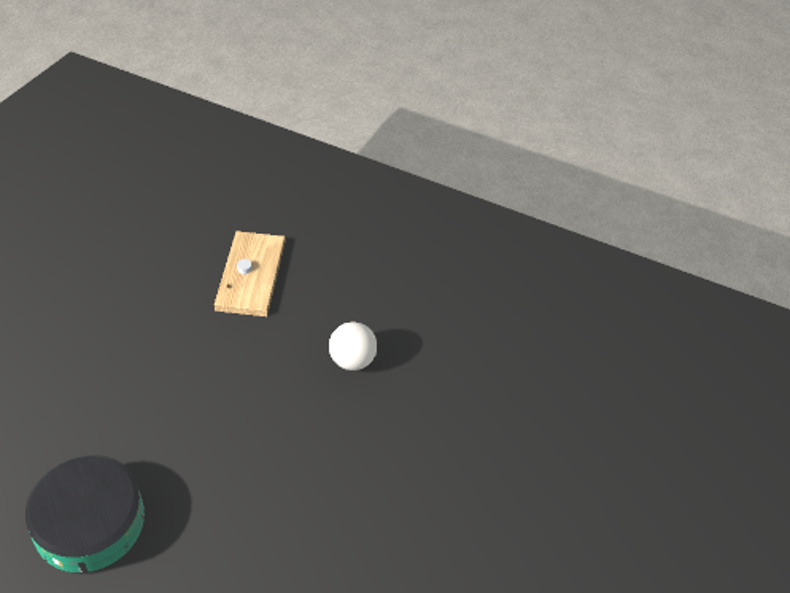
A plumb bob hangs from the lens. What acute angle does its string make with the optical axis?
approx. 42°
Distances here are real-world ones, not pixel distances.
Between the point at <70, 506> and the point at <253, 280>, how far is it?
approx. 28.4 cm
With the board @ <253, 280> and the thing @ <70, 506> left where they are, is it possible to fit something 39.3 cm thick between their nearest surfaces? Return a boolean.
false
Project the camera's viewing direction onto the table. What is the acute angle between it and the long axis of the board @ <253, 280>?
approx. 0°
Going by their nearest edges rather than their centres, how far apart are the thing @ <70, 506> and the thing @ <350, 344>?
approx. 20.0 cm
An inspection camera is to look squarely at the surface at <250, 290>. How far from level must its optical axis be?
approx. 90°
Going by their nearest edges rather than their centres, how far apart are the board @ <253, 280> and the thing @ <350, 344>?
approx. 7.4 cm
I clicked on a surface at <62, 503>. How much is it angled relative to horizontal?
approx. 0°
